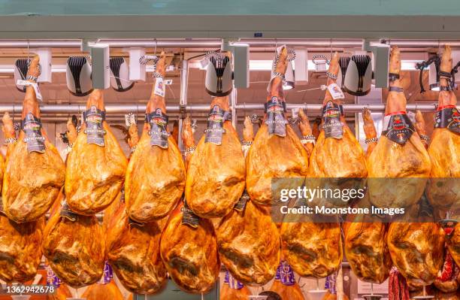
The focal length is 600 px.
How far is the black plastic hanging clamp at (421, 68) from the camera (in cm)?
352.3
